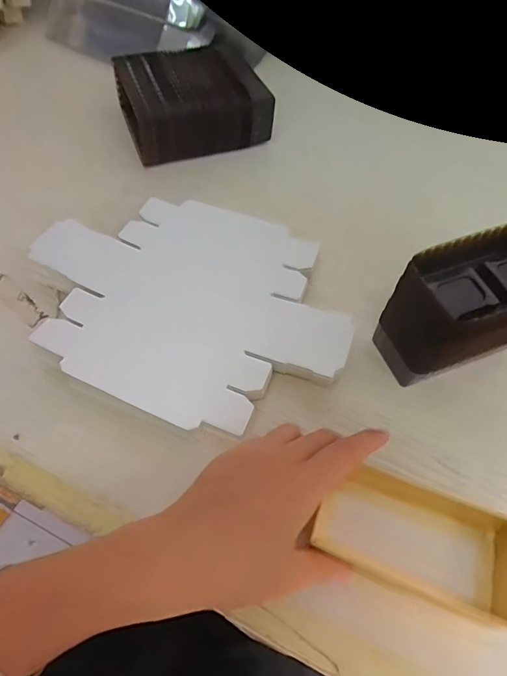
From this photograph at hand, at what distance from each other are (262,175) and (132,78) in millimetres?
156

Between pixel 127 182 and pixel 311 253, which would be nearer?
pixel 311 253

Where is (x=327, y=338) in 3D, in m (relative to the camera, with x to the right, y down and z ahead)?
(0.054, 0.001, 0.333)

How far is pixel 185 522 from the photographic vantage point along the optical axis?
23.3cm

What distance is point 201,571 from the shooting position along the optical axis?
22.2cm

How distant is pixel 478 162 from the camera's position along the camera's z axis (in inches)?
18.50

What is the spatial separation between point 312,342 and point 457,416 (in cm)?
12.2

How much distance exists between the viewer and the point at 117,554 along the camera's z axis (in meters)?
0.222

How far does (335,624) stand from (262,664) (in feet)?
0.438

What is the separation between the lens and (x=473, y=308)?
295mm

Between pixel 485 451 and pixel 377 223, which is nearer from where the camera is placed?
pixel 485 451

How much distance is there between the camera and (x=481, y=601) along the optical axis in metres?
0.268

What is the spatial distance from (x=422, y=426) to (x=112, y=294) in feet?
0.820

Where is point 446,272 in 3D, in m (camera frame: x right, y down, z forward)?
(0.130, -0.044, 0.306)

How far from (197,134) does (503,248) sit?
29.5 cm

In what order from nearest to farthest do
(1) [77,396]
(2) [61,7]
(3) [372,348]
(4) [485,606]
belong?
(4) [485,606] → (1) [77,396] → (3) [372,348] → (2) [61,7]

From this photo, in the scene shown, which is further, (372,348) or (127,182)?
(127,182)

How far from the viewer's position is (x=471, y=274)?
1.003 ft

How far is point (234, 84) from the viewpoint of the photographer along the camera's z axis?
445 millimetres

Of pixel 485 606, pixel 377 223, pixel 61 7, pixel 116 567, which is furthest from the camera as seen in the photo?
pixel 61 7

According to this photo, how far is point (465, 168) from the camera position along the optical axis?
465mm

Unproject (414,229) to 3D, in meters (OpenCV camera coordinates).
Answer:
(0.154, -0.103, 0.436)

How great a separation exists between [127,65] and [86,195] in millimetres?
146
